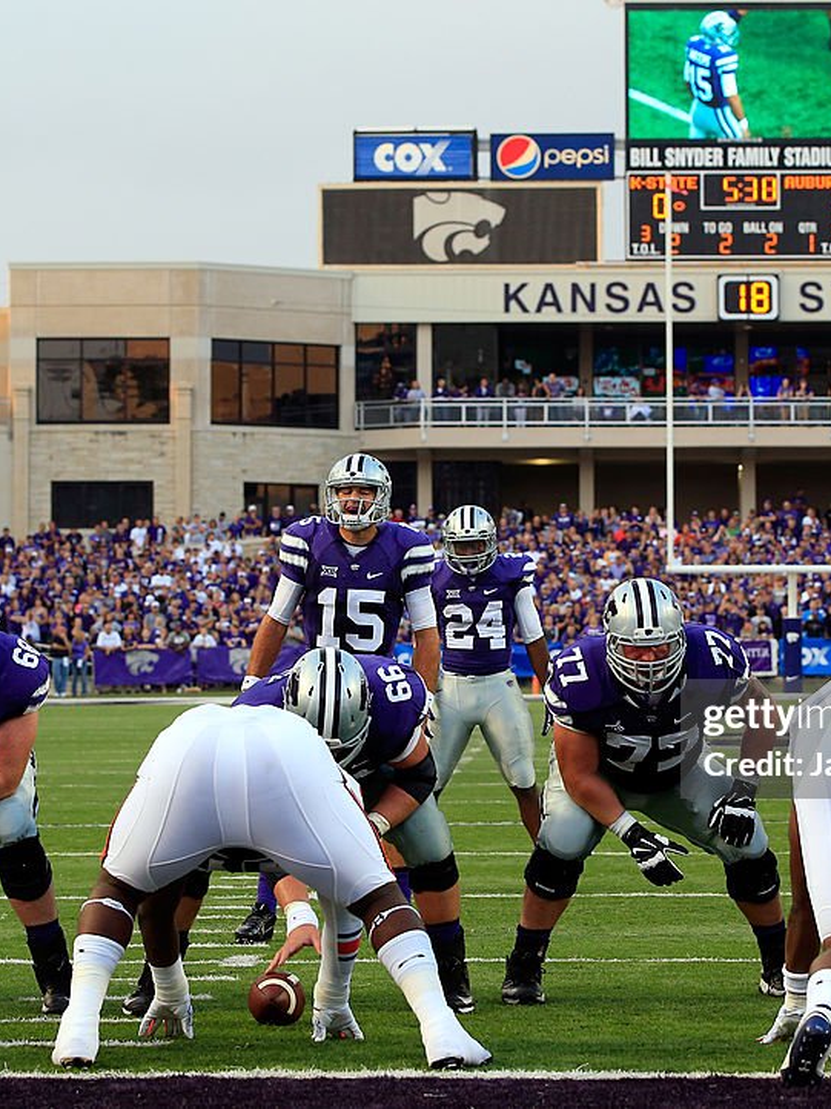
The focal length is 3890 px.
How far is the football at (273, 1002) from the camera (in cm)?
1294.5
